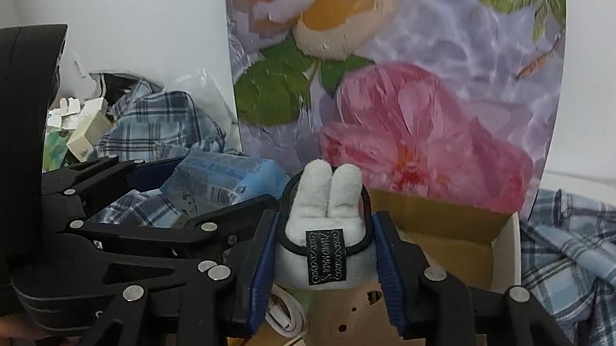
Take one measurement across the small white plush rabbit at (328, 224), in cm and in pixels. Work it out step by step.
Physical size ≈ 3.1 cm
Opposite edges: (286, 224), (366, 224)
Size in the image = 366 - 286 = 80 px
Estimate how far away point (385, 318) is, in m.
0.126
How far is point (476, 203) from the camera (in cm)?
19.8
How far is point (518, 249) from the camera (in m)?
0.135
